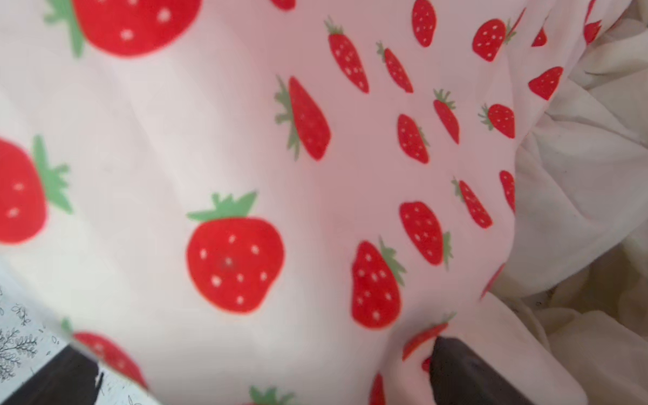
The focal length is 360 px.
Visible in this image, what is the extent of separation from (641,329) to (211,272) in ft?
0.932

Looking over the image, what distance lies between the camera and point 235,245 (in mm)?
62

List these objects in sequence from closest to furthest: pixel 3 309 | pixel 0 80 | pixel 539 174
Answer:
pixel 0 80, pixel 539 174, pixel 3 309

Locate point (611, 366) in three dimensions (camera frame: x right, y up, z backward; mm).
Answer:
(141, -75, -221)

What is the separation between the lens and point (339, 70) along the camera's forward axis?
88 millimetres

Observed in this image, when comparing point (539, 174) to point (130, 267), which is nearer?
point (130, 267)

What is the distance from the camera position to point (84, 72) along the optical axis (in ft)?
0.147

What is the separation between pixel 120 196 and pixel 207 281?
0.020 metres

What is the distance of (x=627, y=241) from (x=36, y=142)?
1.011ft

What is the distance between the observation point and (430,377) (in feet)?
0.362

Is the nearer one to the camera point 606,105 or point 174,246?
point 174,246

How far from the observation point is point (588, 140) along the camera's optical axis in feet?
0.827

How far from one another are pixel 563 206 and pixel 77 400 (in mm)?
242

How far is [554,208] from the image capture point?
0.229 m

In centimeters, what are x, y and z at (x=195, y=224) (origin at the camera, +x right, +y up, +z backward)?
(-2.2, -0.3, -5.8)

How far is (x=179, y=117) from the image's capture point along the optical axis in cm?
5.2

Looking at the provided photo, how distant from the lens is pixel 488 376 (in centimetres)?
9.0

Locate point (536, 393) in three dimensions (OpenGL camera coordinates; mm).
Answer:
(87, -74, -181)

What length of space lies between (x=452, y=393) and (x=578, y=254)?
0.593 feet

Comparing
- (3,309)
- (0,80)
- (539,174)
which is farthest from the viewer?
(3,309)

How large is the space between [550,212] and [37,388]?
24.5cm

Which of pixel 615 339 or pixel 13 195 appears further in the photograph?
pixel 615 339

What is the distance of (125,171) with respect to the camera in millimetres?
51
